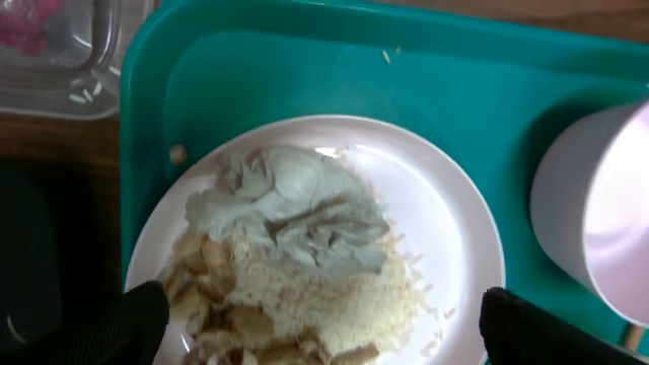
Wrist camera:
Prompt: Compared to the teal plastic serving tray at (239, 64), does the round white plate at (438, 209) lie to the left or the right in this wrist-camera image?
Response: right

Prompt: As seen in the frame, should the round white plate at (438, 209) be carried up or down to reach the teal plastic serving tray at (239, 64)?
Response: up

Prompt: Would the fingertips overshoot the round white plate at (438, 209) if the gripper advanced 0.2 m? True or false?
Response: true

